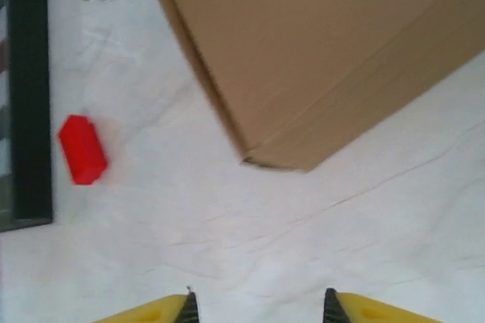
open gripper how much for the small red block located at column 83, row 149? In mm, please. Around 38 mm, I'd say.
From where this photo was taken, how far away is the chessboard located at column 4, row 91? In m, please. Around 0.450 m.
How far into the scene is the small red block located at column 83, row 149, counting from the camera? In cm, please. That's 37.3 cm.
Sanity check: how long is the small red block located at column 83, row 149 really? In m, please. I make the small red block located at column 83, row 149 about 0.069 m.
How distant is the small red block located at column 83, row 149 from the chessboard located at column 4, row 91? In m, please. About 0.161 m, straight-line.
